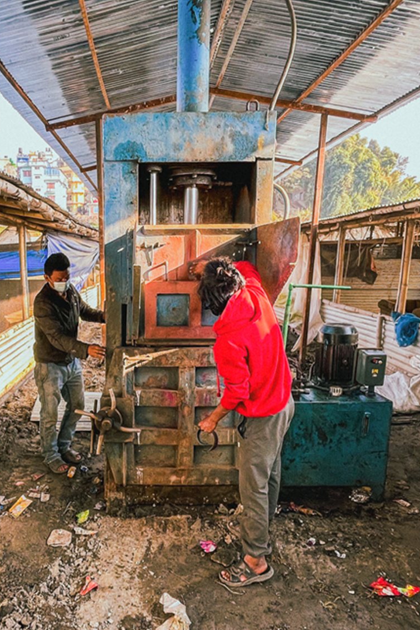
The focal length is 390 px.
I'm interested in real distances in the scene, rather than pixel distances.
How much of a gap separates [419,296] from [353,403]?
9021mm

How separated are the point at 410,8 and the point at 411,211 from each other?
10.0 feet

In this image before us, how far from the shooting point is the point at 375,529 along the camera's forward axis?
2.99 metres

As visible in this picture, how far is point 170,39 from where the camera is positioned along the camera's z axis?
450 centimetres

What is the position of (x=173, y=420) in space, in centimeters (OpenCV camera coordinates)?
(-27, 78, 290)

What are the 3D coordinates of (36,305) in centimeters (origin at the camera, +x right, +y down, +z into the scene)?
(-150, -8, 338)

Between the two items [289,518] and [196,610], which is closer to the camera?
[196,610]

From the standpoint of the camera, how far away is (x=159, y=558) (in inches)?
103

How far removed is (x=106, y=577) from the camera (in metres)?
2.44

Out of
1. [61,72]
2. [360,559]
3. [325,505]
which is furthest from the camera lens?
[61,72]

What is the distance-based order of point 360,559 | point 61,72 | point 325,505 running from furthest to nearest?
1. point 61,72
2. point 325,505
3. point 360,559

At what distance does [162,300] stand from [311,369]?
6.63ft

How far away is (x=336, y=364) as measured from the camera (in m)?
3.48

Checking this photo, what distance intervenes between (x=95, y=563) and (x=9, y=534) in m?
0.74

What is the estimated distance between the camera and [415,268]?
10.7 metres

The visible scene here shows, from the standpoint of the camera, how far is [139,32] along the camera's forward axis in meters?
4.18

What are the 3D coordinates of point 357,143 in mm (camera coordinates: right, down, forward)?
(13135, -15315, 35092)

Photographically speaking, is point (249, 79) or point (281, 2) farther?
point (249, 79)

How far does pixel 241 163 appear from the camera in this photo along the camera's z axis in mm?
3009

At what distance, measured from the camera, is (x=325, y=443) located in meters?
3.20

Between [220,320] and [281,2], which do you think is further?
[281,2]

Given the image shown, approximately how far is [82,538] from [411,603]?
2.15 m

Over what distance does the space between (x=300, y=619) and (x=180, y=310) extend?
1951mm
